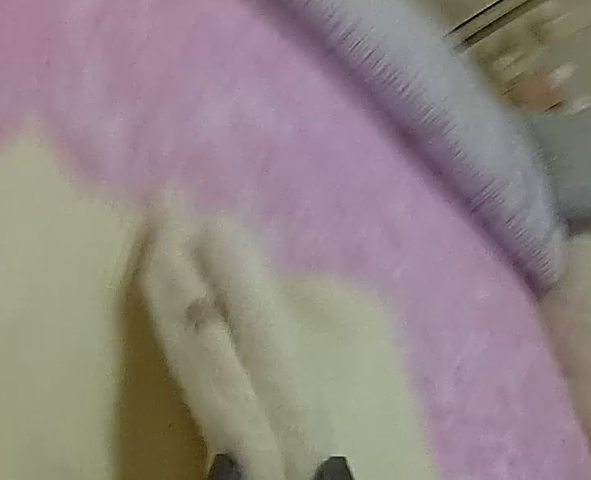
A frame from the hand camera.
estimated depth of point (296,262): 469 millimeters
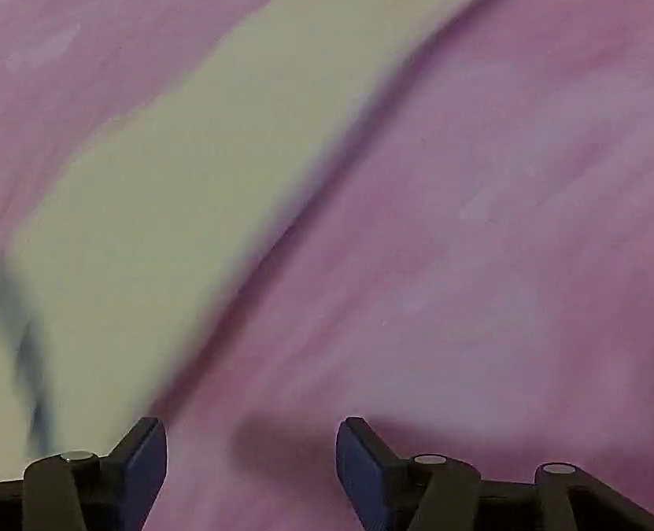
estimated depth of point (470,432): 140 millimeters
